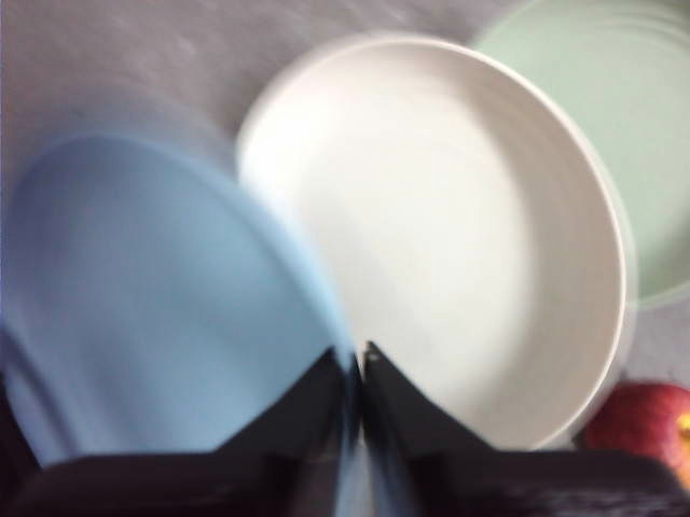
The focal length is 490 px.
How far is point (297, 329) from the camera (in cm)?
15.3
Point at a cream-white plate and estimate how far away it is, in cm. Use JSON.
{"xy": [449, 199], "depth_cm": 21.9}
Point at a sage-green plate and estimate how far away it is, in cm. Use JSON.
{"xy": [609, 58], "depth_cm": 29.2}
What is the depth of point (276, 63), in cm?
36.2
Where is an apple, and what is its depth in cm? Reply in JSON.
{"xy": [643, 419], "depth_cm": 29.6}
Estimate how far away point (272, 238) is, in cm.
15.4
